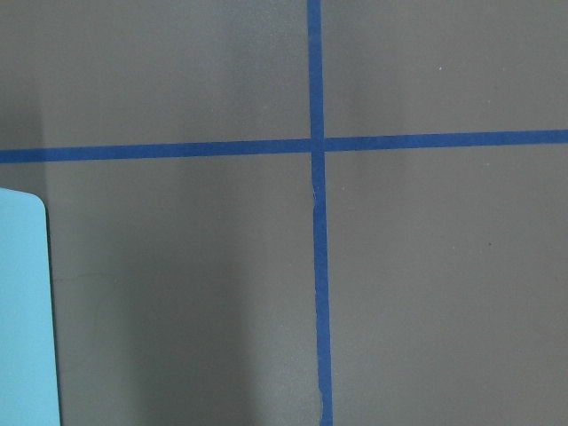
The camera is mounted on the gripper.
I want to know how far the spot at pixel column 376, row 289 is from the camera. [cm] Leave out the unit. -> 30.8
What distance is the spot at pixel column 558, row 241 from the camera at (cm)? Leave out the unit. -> 30.7
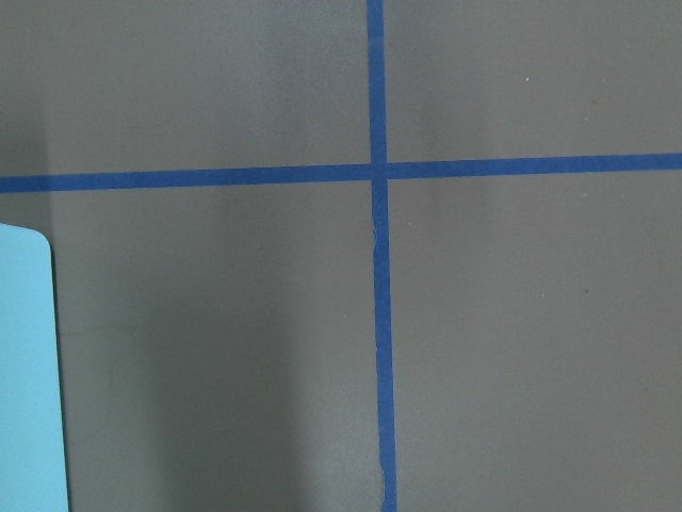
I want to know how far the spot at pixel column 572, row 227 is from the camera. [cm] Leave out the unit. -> 30.4
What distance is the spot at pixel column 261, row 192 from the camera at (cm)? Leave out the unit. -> 30.3
